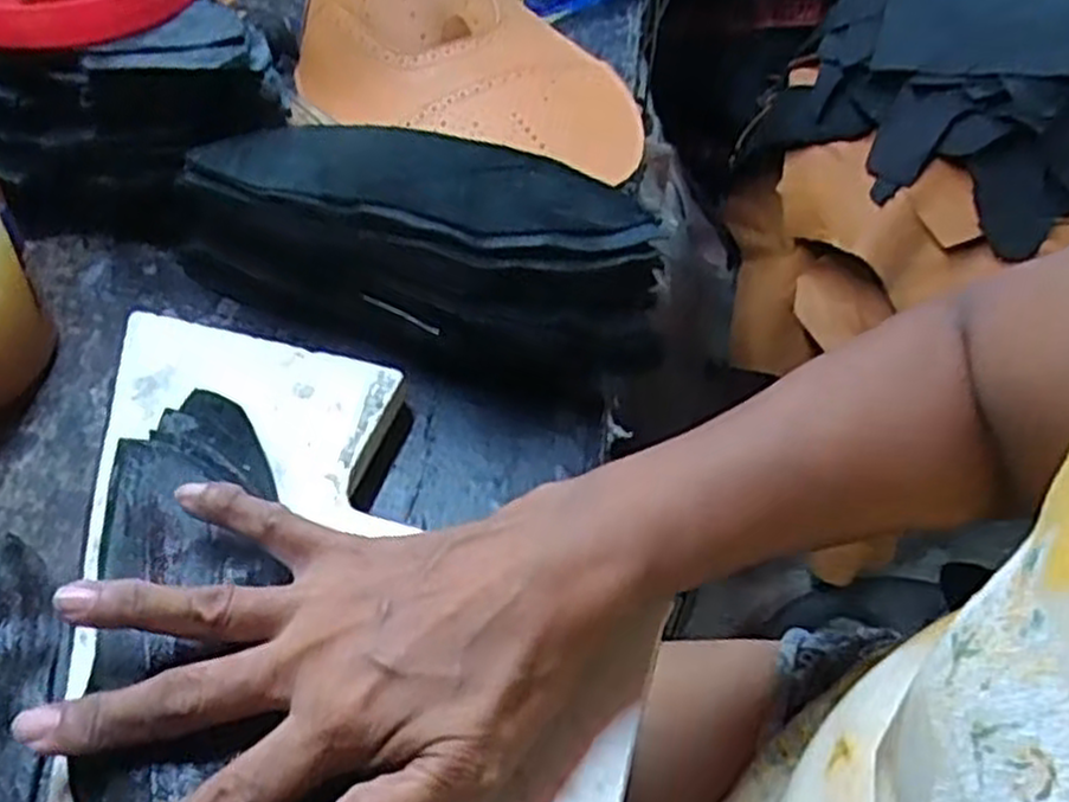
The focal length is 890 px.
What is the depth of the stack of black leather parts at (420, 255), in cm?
43.6
